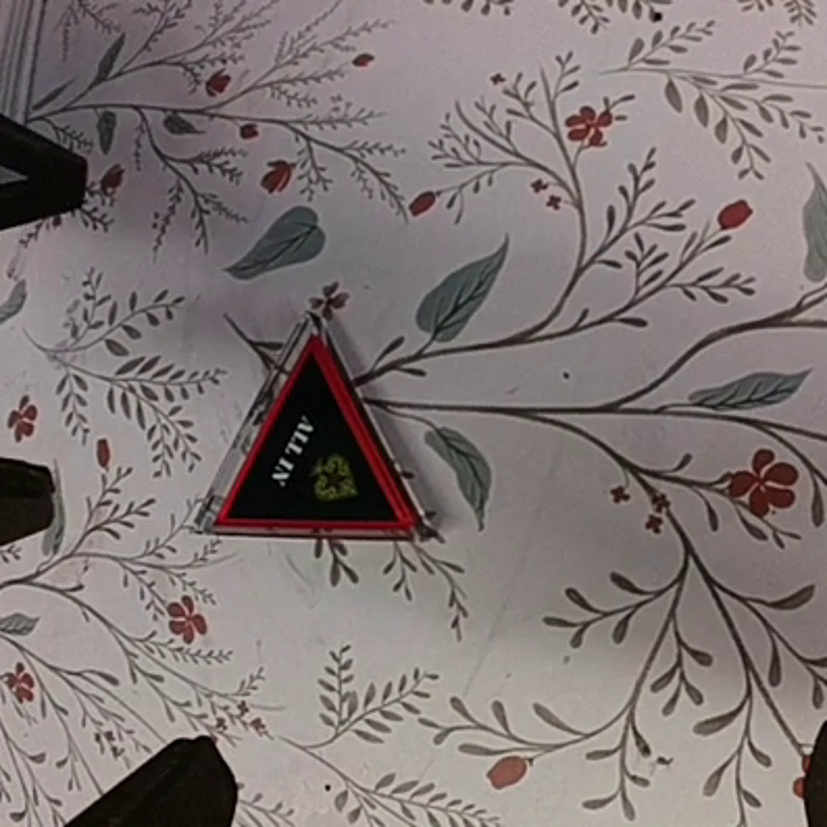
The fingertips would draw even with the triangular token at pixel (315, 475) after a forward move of 96 mm.
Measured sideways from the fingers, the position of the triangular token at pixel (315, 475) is 51 mm left.
